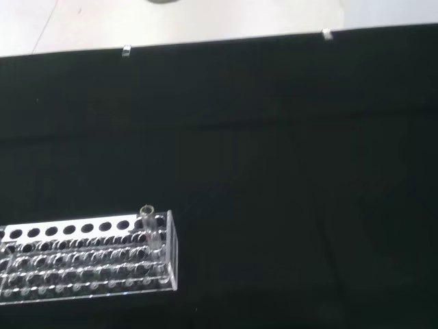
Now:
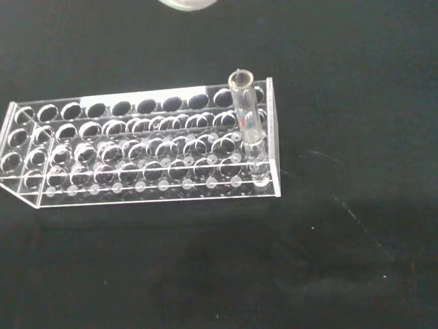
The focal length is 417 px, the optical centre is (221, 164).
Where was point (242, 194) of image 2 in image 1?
[150, 288]
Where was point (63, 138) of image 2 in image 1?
[24, 251]
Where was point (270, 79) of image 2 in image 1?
[170, 211]
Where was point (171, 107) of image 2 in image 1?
[104, 229]
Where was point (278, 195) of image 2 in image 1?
[175, 288]
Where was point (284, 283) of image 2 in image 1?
out of view
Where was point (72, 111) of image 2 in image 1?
[33, 231]
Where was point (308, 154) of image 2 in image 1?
[196, 261]
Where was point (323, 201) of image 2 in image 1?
[204, 292]
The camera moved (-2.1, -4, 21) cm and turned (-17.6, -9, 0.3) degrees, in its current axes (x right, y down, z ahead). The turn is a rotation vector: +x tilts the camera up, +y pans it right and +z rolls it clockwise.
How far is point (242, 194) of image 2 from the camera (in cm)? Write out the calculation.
In image 1: (150, 288)
Lens distortion: small
Corrected for the turn = (150, 288) rotated by (17.6, 9, -0.3) degrees = (218, 156)
Shift in y = 156 - 194 = -38 px
Pixels from centre = 156 - 164 = -8 px
Depth = (focal length · move down - pixels from centre · move ahead) / shift = (417 · (-4) - (-8) · 21) / (-38) = (-1668 - (-168)) / (-38) = -1500 / (-38) = 39.5 cm
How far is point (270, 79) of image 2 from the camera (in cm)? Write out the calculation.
In image 1: (170, 211)
Lens distortion: small
Corrected for the turn = (170, 211) rotated by (17.6, 9, -0.3) degrees = (236, 82)
Shift in x = 236 - 270 = -34 px
Pixels from centre = 236 - 221 = 15 px
Depth = (focal length · move right - pixels from centre · move ahead) / shift = (417 · (-2.1) - 15 · 21) / (-34) = (-875.7 - 315) / (-34) = -1190.7 / (-34) = 35.0 cm
